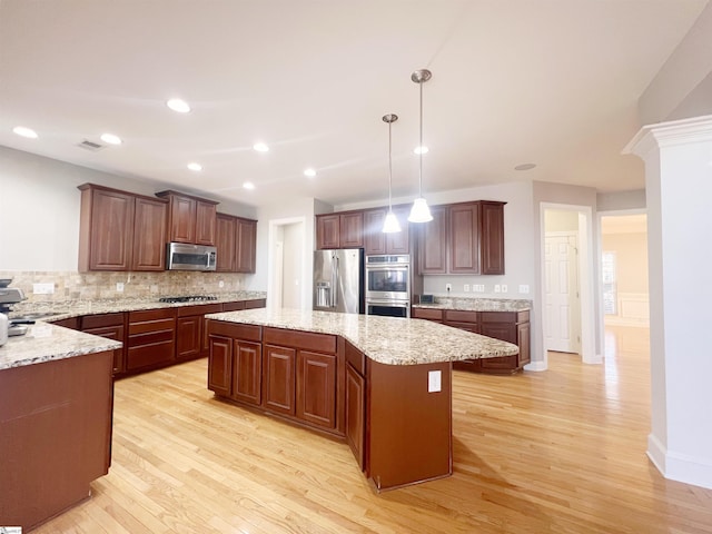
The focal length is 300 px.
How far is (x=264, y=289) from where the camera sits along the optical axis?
231 inches

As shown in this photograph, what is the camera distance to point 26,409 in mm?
1442

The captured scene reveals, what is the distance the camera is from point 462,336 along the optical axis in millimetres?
2039

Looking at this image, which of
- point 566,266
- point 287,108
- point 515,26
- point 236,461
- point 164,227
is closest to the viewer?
point 515,26

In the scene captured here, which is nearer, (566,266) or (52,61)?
(52,61)

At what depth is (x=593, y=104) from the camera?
2.36m

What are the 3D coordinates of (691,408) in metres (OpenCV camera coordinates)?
(2.14, 0.91, 1.90)

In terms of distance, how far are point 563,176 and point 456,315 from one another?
2384 mm

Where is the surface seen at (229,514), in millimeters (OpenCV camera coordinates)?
(-674, 1321, 1589)

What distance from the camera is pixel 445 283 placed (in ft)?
15.6

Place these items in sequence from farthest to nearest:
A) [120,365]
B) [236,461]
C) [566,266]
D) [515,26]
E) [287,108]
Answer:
[566,266], [120,365], [287,108], [236,461], [515,26]

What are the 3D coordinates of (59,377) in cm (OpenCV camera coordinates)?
(-155, 58, 155)

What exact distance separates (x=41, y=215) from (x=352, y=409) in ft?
13.6

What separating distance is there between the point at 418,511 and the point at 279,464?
0.94 m

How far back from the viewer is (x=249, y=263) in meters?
5.83

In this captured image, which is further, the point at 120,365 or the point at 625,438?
the point at 120,365

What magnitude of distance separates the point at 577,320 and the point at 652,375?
3258 millimetres

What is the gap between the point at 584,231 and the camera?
471cm

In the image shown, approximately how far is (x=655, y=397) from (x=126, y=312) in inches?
202

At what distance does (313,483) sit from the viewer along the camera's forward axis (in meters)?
1.84

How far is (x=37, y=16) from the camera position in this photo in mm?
1571

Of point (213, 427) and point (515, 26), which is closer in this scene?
point (515, 26)

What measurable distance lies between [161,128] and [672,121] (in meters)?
3.93
